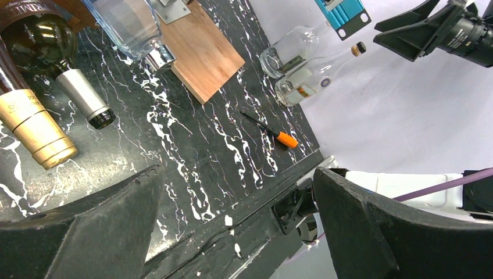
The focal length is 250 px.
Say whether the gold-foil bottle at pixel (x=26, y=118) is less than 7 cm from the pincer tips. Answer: No
